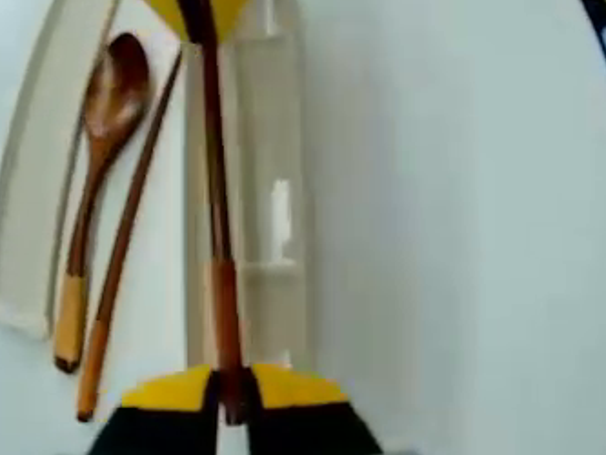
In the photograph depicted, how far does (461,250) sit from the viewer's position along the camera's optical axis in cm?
16.4

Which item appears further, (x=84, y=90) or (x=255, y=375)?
(x=84, y=90)

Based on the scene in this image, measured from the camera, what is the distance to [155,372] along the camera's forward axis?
165 millimetres

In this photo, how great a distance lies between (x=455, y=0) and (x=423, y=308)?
0.164 metres

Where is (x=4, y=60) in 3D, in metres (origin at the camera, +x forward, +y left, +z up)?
(0.187, 0.206, 0.117)

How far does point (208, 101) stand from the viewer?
0.127 metres

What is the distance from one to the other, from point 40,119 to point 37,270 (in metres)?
0.091

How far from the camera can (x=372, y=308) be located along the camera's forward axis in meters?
0.164

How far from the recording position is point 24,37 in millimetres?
188

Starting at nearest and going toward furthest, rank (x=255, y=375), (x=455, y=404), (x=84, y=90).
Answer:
(x=255, y=375) < (x=455, y=404) < (x=84, y=90)

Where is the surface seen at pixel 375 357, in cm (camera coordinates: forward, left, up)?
(16.2, -3.4, -5.8)

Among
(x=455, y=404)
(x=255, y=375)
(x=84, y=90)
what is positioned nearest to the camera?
(x=255, y=375)

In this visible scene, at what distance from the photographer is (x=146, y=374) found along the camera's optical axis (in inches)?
6.51

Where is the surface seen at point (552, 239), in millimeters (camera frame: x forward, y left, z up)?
(163, -127, -8)

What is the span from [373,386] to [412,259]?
5.9 cm

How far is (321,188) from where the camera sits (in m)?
0.170

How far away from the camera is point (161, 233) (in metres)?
0.171

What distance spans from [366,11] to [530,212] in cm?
13.1

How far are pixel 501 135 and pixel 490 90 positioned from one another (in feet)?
0.080

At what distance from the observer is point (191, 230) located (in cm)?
16.8

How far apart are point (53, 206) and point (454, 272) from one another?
0.206 m

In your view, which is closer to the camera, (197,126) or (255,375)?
(255,375)
